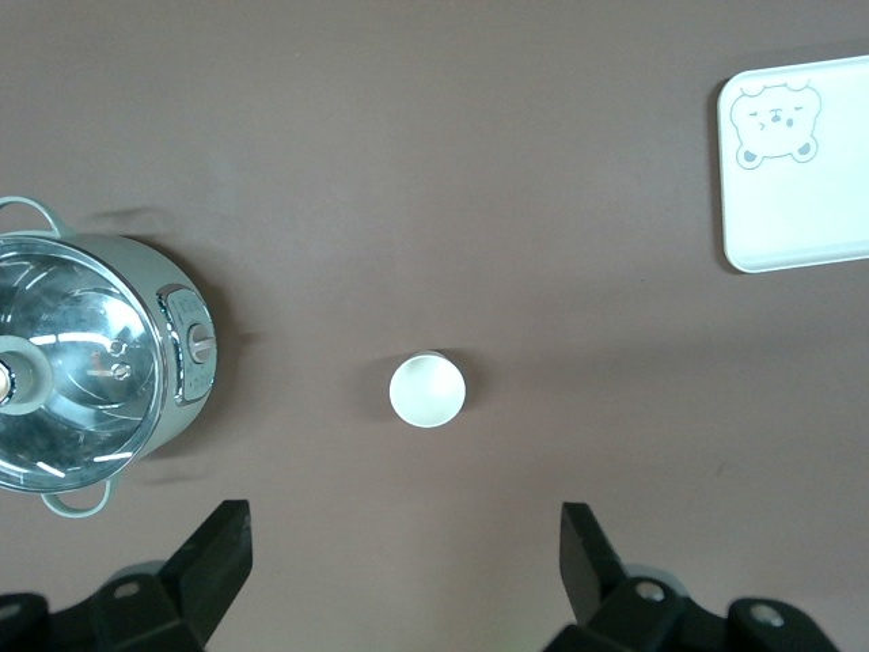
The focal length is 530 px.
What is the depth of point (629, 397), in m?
0.632
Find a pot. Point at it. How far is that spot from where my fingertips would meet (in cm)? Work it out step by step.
Where the fingertips would meet: at (405, 531), depth ~ 16.4 cm
Pot: at (110, 347), depth ~ 53.6 cm
Ahead = object depth - fingertip depth = 53.6 - 16.4 = 37.2 cm
Right of the fingertips ~ -32.7 cm
Down from the fingertips ~ -4.7 cm
Distance = sqrt(ahead**2 + right**2 + down**2) = sqrt(37.2**2 + (-32.7)**2 + (-4.7)**2) = 49.8 cm
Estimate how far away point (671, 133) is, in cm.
58.9
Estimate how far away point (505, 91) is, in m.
0.580
